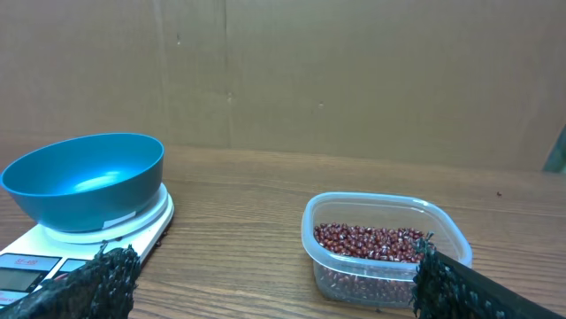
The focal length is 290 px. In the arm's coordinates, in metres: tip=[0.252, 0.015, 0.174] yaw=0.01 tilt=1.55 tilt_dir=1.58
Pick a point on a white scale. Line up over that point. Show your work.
White scale: pixel (26, 262)
Spot straight below the gripper: below the picture
Gap right in the picture ≈ -0.264 m
Gap up in the picture ≈ 0.152 m
Picture right, in the arm's axes = (cos(yaw), sin(yaw)) = (cos(0.01), sin(0.01)) = (1.000, 0.010)
Picture up, in the arm's axes = (-sin(yaw), cos(yaw)) = (-0.010, 1.000)
Move = gap right × picture right + gap up × picture up = -0.264 × (1.000, 0.010) + 0.152 × (-0.010, 1.000) = (-0.266, 0.149) m
Goal = tip + move = (0.252, 0.015) + (-0.266, 0.149) = (-0.014, 0.164) m
Distance to move = √((-0.266)² + 0.149²) = 0.305 m
Lined up already (within 0.02 m)? 0.305 ≥ 0.02, so no
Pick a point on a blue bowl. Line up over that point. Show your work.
Blue bowl: pixel (85, 180)
Spot straight below the gripper: below the picture
Gap right in the picture ≈ -0.273 m
Gap up in the picture ≈ 0.276 m
Picture right, in the arm's axes = (cos(yaw), sin(yaw)) = (cos(0.01), sin(0.01)) = (1.000, 0.010)
Picture up, in the arm's axes = (-sin(yaw), cos(yaw)) = (-0.010, 1.000)
Move = gap right × picture right + gap up × picture up = -0.273 × (1.000, 0.010) + 0.276 × (-0.010, 1.000) = (-0.276, 0.273) m
Goal = tip + move = (0.252, 0.015) + (-0.276, 0.273) = (-0.024, 0.288) m
Distance to move = √((-0.276)² + 0.273²) = 0.388 m
Lined up already (within 0.02 m)? 0.388 ≥ 0.02, so no
